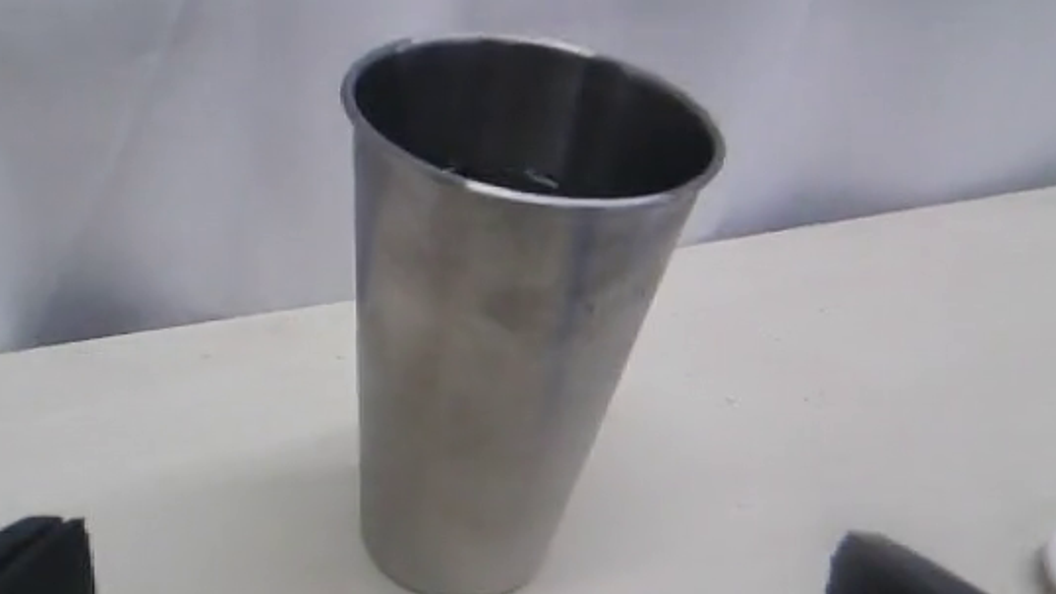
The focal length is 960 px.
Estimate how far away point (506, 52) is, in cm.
25.1
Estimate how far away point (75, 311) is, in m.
0.38
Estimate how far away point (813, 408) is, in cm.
40.1
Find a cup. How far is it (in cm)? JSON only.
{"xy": [504, 307], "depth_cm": 21.5}
